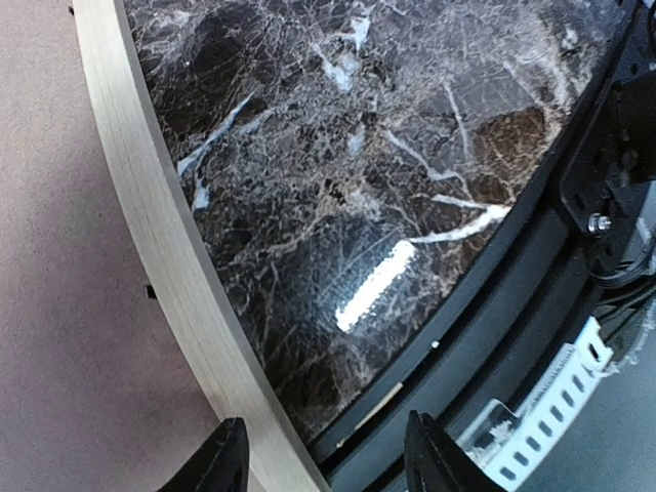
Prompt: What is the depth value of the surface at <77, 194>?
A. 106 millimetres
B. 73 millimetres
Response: A

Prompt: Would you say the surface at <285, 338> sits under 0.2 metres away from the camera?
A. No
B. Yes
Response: B

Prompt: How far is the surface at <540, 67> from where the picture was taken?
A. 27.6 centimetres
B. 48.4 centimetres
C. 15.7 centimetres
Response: C

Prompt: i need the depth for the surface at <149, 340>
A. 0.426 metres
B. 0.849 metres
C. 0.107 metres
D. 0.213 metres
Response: C

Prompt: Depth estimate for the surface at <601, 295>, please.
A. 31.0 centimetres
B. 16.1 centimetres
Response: B

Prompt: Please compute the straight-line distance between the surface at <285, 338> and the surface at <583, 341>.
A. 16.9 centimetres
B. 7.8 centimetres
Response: A

